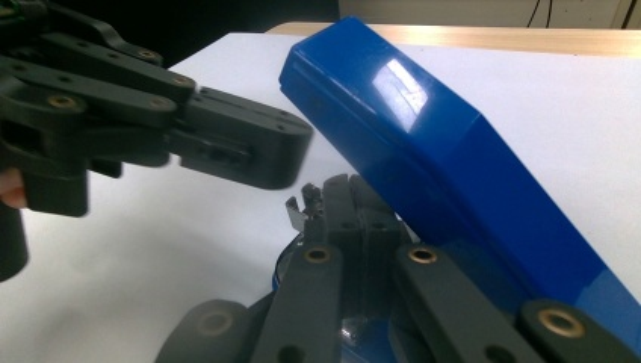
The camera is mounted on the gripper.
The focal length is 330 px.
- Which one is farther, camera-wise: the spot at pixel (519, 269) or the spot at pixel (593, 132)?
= spot at pixel (593, 132)
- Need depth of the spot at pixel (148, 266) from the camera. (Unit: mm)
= 173
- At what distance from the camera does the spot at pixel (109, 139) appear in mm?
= 84
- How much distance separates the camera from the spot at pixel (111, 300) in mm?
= 162
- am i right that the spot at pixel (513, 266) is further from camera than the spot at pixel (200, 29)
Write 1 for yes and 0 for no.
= 0
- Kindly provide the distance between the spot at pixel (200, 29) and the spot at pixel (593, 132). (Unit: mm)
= 833
